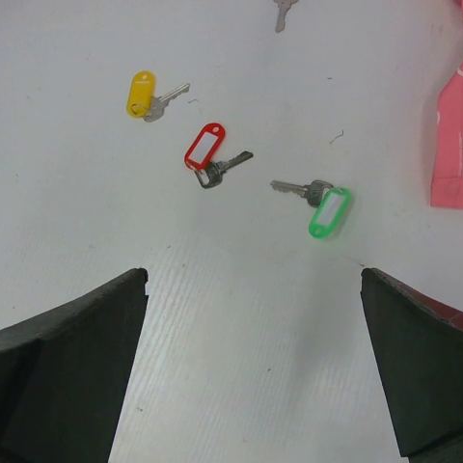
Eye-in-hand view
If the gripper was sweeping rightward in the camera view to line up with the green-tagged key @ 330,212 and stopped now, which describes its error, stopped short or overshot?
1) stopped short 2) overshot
1

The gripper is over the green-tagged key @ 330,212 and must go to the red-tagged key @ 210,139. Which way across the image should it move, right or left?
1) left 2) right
1

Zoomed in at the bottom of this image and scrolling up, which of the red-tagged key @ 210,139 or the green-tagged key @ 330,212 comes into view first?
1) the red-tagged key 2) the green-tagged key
2

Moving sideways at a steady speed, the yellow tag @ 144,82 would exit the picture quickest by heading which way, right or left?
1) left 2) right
1

